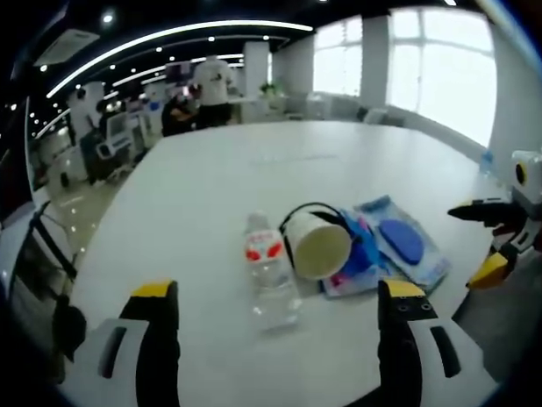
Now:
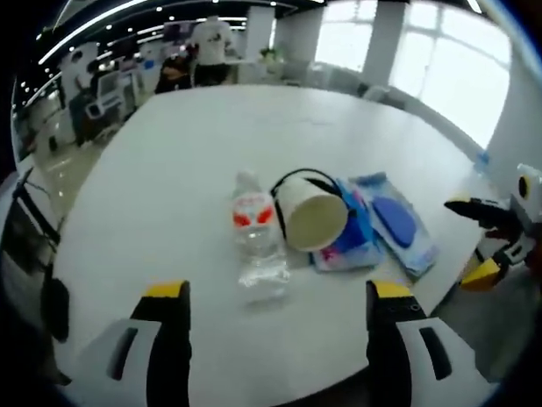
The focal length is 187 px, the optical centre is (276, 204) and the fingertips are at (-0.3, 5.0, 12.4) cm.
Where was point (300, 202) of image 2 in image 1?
[305, 234]
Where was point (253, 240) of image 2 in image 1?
[264, 273]
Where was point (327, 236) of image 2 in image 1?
[334, 263]
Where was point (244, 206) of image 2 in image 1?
[255, 242]
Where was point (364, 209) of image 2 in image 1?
[370, 234]
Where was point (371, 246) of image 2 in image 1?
[378, 268]
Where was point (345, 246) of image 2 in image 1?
[353, 271]
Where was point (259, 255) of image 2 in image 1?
[270, 286]
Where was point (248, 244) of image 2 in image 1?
[260, 276]
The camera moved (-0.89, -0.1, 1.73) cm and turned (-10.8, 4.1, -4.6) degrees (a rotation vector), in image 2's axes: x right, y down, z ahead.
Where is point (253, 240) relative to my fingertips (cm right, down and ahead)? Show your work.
Same point in image 1: (264, 273)
Lens distortion: small
With the camera's turn undone = (264, 273) rotated by (10.8, -4.1, 4.6) degrees = (247, 234)
Disparity in x = 247 − 253 = -6 px, too small to triangulate
Depth by eye ≈ 18.0 cm
Right of the camera ≈ -2.3 cm
Down from the camera ≈ 3.6 cm
Offset = (right, down, depth) − fingertips = (-2.3, 3.6, 18.0) − (-0.3, 5.0, 12.4) = (-2.0, -1.4, 5.6) cm
Between the fingers? no
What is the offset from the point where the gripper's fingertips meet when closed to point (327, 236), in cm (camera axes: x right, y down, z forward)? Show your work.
Same point in image 1: (334, 263)
Lens distortion: too large to triangulate
Depth by eye ≈ 20.8 cm
Right of the camera ≈ 5.9 cm
Down from the camera ≈ 3.7 cm
Offset = (right, down, depth) − fingertips = (5.9, 3.7, 20.8) − (-0.3, 5.0, 12.4) = (6.2, -1.3, 8.4) cm
Between the fingers? no
